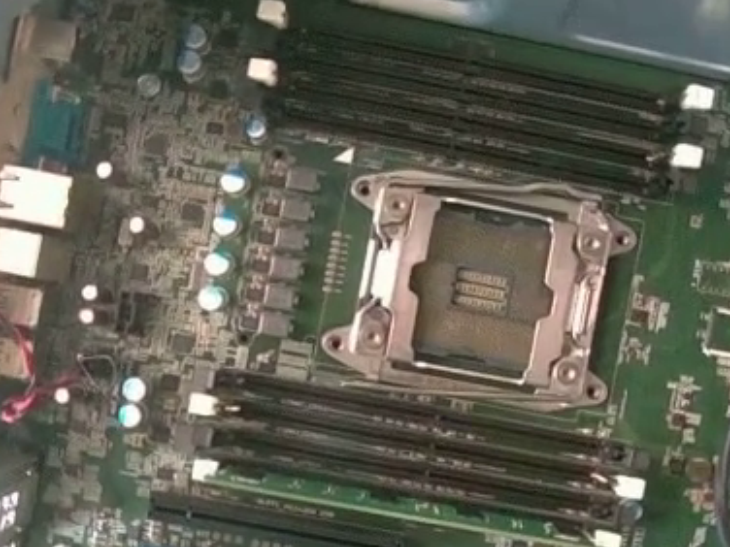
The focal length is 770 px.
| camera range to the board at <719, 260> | 273 mm |
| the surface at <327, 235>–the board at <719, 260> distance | 143 mm |
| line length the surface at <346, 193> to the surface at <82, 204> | 90 mm |
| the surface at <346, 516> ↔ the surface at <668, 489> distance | 118 mm |
